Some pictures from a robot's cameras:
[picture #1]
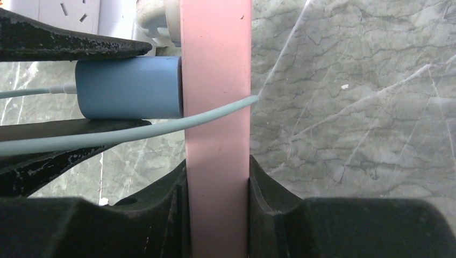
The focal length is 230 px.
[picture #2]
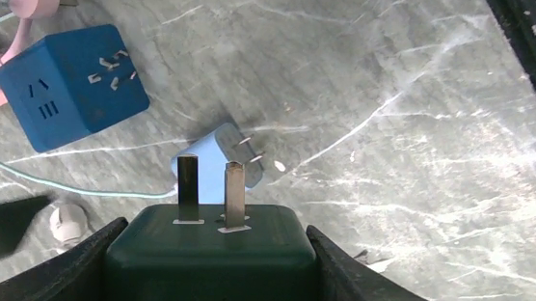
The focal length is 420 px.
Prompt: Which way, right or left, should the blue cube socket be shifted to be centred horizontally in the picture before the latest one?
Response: right

